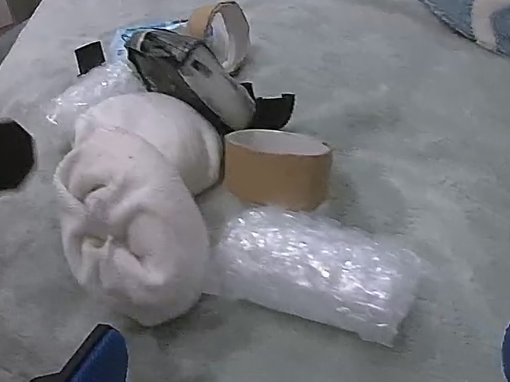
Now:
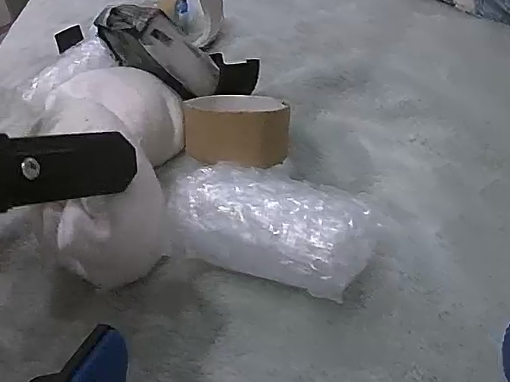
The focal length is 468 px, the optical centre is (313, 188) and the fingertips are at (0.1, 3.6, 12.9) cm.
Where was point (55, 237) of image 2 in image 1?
[97, 274]
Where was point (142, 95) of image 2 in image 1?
[178, 126]
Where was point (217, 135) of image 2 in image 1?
[262, 175]
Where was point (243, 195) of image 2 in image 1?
[299, 242]
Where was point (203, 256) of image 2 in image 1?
[253, 298]
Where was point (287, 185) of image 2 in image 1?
[340, 232]
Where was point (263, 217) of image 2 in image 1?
[320, 265]
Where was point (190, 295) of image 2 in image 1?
[237, 335]
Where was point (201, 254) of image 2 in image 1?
[251, 296]
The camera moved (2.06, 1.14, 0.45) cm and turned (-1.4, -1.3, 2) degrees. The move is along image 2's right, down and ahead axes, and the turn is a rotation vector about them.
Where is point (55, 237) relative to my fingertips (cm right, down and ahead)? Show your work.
Match in image 1: (97, 274)
Lens distortion: too large to triangulate
Estimated depth ≈ 14.1 cm
Right of the camera ≈ -8.8 cm
Down from the camera ≈ 1.7 cm
From the fingertips = (right, down, depth) - fingertips = (-8.8, 1.7, 14.1) - (0.1, 3.6, 12.9) = (-8.9, -1.9, 1.2) cm
Between the fingers? no
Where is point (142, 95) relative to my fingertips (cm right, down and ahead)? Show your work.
Match in image 1: (178, 126)
Lens distortion: too large to triangulate
Estimated depth ≈ 19.8 cm
Right of the camera ≈ -7.7 cm
Down from the camera ≈ -4.2 cm
From the fingertips = (right, down, depth) - fingertips = (-7.7, -4.2, 19.8) - (0.1, 3.6, 12.9) = (-7.8, -7.8, 6.9) cm
Between the fingers? no
